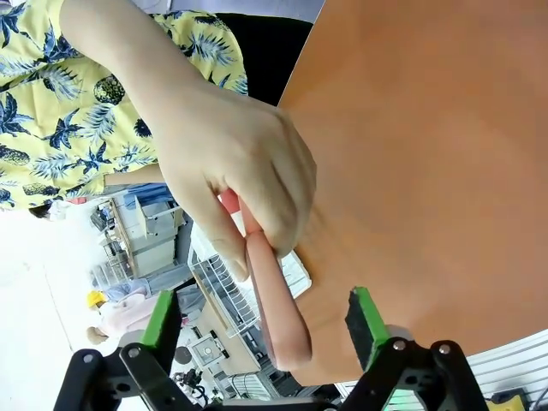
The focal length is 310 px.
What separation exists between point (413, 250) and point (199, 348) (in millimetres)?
2656

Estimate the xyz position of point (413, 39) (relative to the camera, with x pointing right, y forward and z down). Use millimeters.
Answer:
(180, 330, -221)

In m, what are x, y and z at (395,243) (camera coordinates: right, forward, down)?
(0.197, 0.482, 0.053)

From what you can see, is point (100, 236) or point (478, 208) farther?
point (100, 236)

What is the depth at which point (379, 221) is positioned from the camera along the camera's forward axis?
497mm

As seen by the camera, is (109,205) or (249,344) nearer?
(249,344)

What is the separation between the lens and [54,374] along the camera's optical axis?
367.2cm

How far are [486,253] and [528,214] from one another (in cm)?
8.5

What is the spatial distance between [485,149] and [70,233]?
595.5 cm

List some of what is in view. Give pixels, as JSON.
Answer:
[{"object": "pink roller handle", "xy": [260, 265]}]

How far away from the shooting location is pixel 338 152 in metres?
0.523

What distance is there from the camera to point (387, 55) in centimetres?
37.0

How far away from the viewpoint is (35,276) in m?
4.303

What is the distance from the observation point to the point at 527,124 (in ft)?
0.827

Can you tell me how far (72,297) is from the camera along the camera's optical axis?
14.670ft

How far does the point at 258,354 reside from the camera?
188.6 centimetres

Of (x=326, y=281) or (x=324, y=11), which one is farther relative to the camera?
(x=326, y=281)

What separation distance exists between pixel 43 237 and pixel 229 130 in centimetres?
579.2
